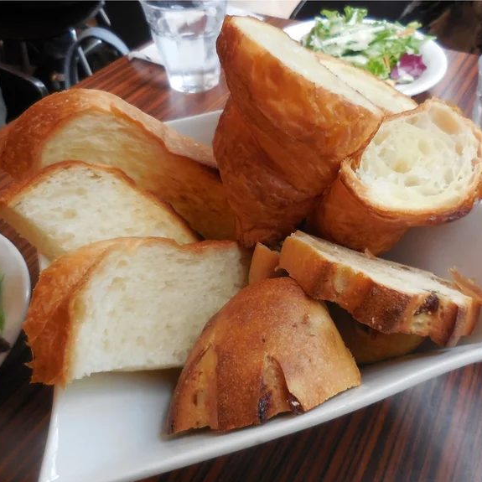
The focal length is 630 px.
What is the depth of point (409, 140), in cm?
29.9
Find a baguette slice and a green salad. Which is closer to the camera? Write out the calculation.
Baguette slice: pixel (121, 151), depth ≈ 32.5 cm
Green salad: pixel (370, 44), depth ≈ 54.6 cm
Comparison: 32.5 < 54.6
Closer: baguette slice
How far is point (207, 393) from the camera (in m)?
0.253
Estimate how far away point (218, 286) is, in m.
0.299
